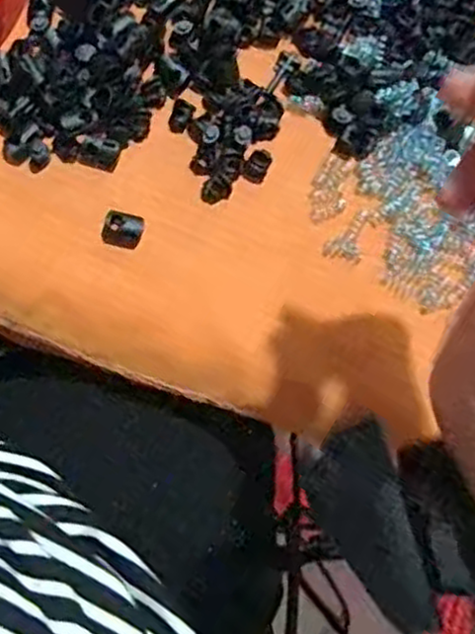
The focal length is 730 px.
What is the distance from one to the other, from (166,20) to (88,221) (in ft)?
0.384

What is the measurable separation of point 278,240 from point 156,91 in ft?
0.329

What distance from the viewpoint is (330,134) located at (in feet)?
1.264

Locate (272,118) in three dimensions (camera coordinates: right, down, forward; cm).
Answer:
(1.7, -10.4, 38.2)

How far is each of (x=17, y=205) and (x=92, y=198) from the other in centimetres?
3.9

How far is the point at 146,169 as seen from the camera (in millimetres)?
374

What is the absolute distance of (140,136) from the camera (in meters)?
0.373

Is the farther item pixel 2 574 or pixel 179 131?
pixel 179 131

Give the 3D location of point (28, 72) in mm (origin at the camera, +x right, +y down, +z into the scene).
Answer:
(-107, -125, 354)

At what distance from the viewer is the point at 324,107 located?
384 millimetres

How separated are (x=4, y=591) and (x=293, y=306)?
0.611ft

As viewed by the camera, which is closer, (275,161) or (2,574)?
(2,574)

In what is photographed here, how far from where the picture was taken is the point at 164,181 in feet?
1.229

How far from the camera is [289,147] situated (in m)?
0.383

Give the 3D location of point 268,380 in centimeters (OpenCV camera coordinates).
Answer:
(1.3, 3.0, 37.6)

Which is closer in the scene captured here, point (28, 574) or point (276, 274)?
point (28, 574)

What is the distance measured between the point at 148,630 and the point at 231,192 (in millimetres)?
214

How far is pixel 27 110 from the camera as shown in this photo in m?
0.357

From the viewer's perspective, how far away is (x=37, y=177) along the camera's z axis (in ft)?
1.199

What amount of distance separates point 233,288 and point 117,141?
97mm

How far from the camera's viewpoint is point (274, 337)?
375mm
